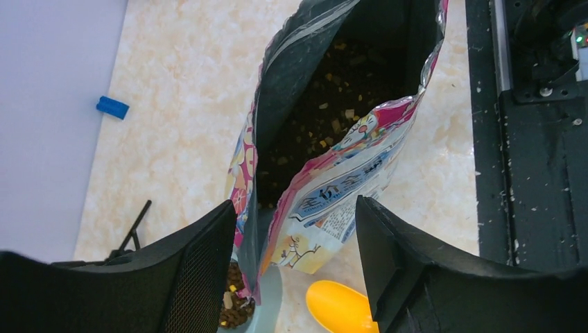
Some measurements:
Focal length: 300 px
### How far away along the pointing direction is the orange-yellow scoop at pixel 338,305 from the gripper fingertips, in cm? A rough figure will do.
3 centimetres

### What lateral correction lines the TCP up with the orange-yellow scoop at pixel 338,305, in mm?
Right: 49 millimetres

